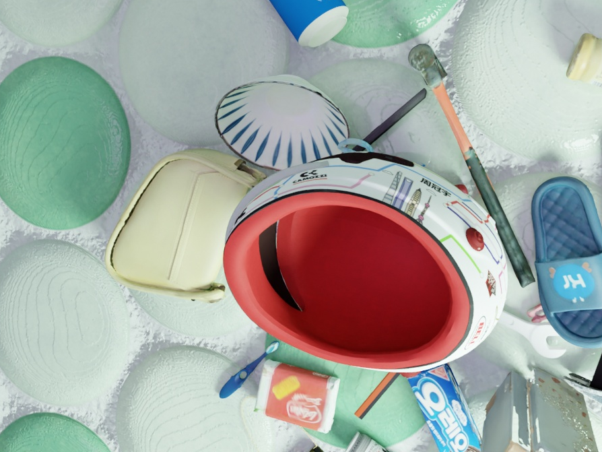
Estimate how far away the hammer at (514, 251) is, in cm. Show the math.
Edges: (415, 45), (534, 282)
Actual span across the view: about 33.2 cm
Span in the image = sqrt((534 - 415)^2 + (282 - 45)^2) = 265 px
Focal length: about 620 px
Distance from the camera = focal length * actual span / span in the image = 620 * 33.2 / 265 = 77.7 cm
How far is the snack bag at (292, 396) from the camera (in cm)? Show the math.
Edges: (259, 385), (335, 407)
Actual span across the view: about 11.4 cm
Span in the image = sqrt((335 - 259)^2 + (407 - 385)^2) = 79 px
Distance from the camera = focal length * actual span / span in the image = 620 * 11.4 / 79 = 89.5 cm
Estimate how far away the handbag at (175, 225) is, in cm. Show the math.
Edges: (208, 149), (157, 294)
Actual span across the view: about 21.8 cm
Span in the image = sqrt((208 - 157)^2 + (294 - 149)^2) = 154 px
Distance from the camera = focal length * actual span / span in the image = 620 * 21.8 / 154 = 87.8 cm
